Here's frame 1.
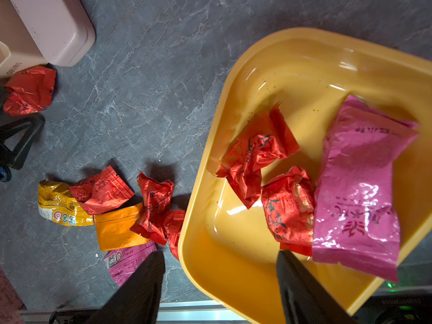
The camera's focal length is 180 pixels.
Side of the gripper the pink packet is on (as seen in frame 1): right
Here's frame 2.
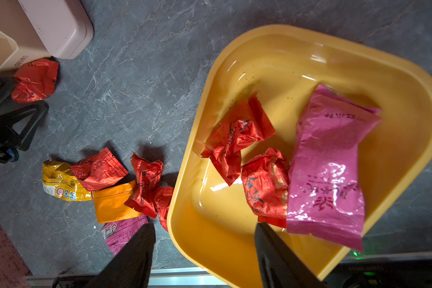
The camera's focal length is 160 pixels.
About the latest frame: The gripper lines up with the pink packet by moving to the right.
